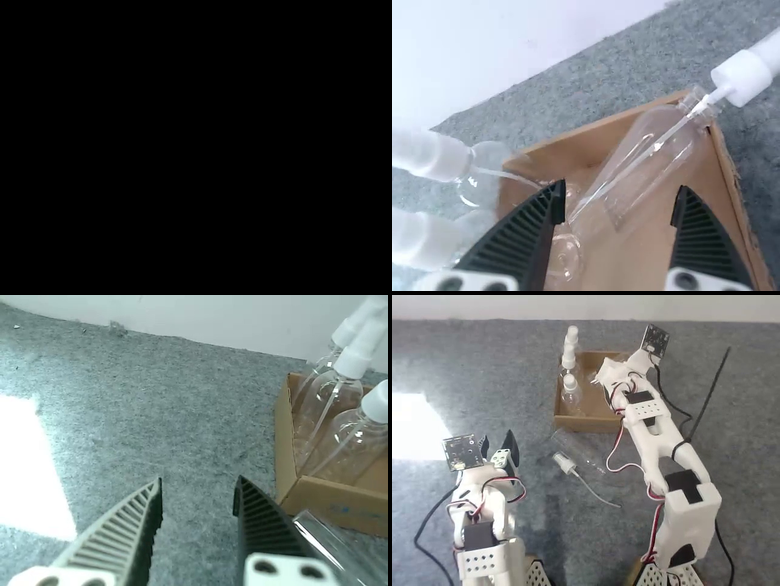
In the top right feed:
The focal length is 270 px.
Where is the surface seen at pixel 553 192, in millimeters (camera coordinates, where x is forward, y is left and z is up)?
(122, 17, -21)

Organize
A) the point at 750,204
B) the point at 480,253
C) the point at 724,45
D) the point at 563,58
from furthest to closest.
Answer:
the point at 563,58 → the point at 724,45 → the point at 750,204 → the point at 480,253

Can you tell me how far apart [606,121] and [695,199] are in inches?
4.21

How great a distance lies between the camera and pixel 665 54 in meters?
0.287

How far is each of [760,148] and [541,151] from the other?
0.170 meters

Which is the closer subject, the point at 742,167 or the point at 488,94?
the point at 742,167

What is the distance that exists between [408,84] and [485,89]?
94 millimetres

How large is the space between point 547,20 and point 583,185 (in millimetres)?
182

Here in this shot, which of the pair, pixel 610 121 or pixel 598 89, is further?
pixel 598 89

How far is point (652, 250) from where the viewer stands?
0.680ft

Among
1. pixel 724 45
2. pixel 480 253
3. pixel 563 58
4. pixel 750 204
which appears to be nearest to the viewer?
pixel 480 253

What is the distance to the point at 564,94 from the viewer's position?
341 mm

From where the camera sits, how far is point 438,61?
0.328 metres

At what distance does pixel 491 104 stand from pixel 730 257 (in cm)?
38.9

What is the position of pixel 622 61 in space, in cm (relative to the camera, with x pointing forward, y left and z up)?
(31.2, -3.6, 9.7)

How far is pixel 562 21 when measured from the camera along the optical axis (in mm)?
299

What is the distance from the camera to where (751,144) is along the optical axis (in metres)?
0.207

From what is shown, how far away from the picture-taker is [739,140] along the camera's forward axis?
8.42 inches

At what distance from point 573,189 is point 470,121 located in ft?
0.809

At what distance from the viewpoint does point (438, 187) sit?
0.389m

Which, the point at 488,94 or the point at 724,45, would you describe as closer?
the point at 724,45

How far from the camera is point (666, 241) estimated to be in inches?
8.03

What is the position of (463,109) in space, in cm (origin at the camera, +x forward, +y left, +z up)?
(40.7, 19.0, 5.3)
